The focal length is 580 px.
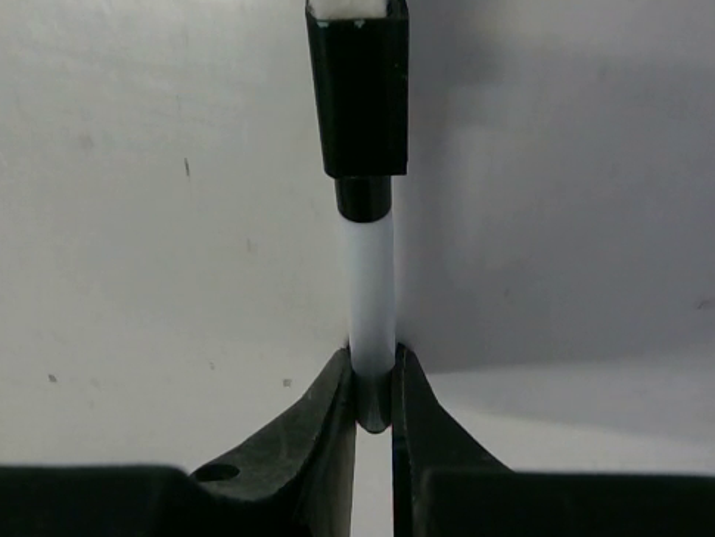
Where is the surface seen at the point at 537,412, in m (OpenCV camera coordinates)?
(0.048, 0.039, 0.151)

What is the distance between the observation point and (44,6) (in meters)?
0.093

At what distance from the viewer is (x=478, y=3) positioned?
0.079 m

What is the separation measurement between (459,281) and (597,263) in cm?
2.8

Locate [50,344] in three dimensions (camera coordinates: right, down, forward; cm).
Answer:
(-8.7, 2.2, 16.9)

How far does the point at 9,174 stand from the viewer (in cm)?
12.2

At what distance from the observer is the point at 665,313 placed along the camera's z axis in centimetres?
11.5

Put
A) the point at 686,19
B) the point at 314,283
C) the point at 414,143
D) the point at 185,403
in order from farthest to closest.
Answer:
the point at 185,403 > the point at 314,283 > the point at 414,143 > the point at 686,19

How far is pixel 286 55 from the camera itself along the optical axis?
9.1 cm

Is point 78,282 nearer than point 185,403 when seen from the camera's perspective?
Yes

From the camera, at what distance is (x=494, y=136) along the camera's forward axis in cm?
9.4

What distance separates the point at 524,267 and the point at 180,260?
0.074 m

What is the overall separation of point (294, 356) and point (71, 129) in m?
0.073

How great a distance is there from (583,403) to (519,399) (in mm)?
16

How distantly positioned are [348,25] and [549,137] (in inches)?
1.51

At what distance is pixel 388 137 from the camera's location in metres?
0.084

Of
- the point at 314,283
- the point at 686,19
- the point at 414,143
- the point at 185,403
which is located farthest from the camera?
the point at 185,403

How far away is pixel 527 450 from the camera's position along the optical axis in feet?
0.549

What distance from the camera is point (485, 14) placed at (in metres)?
0.080

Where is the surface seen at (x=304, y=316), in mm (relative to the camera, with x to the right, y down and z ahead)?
(-12, 11, 138)

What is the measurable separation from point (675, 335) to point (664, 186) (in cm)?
4.2

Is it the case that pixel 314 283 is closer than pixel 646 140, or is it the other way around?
pixel 646 140

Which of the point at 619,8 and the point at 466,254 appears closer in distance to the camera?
the point at 619,8
